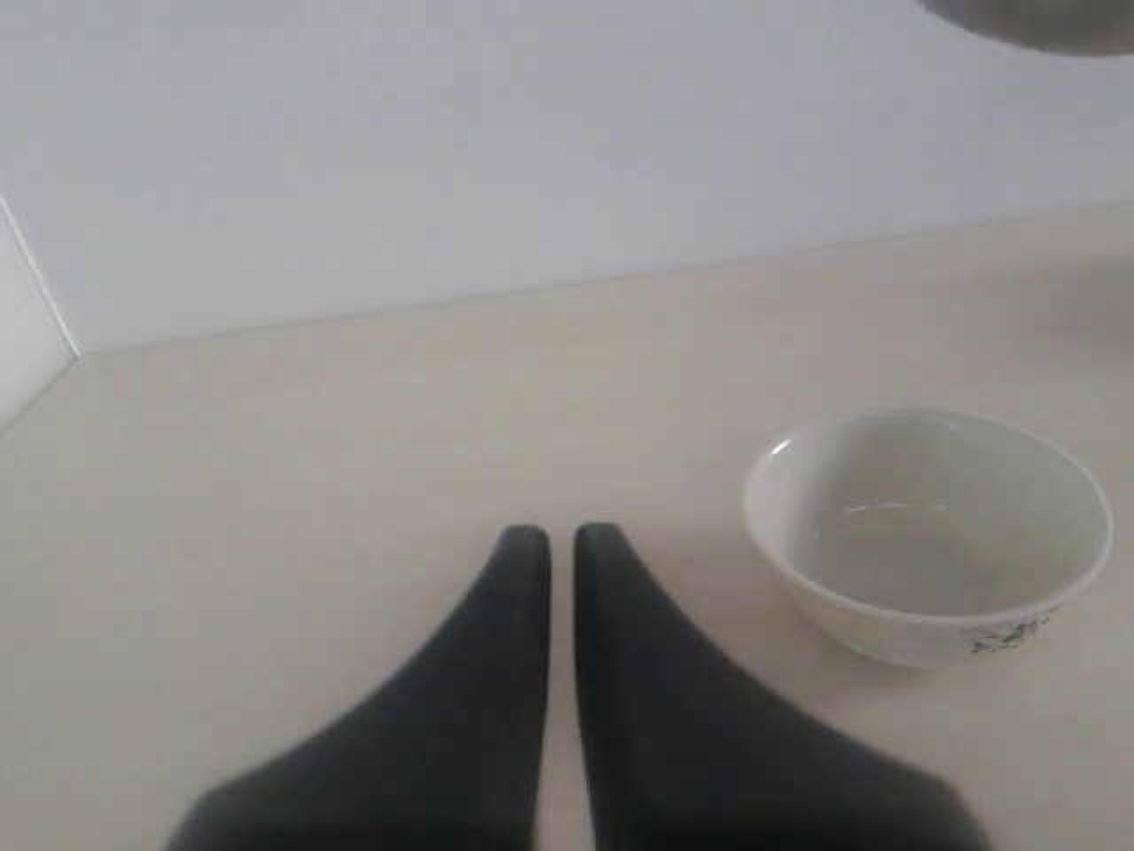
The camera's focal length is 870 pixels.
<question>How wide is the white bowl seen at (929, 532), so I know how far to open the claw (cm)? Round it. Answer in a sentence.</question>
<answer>A gripper closing on the white bowl seen at (929, 532) needs an opening of about 12 cm.</answer>
